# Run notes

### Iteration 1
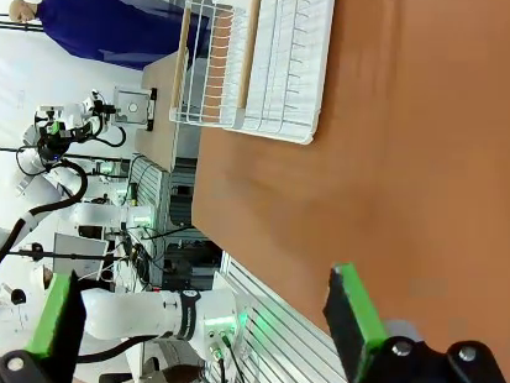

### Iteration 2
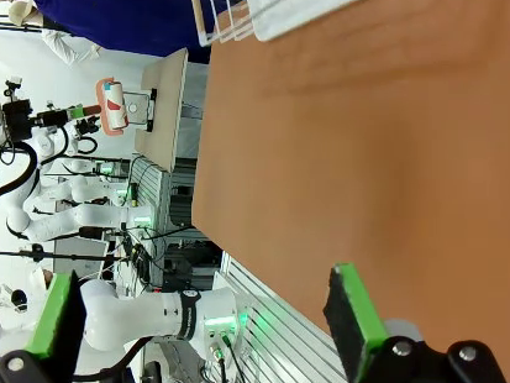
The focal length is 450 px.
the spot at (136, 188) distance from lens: 2.533 m
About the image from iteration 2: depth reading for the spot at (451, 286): 0.457 m
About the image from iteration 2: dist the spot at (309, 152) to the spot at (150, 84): 1.873 m
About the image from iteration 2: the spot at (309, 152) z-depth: 0.766 m
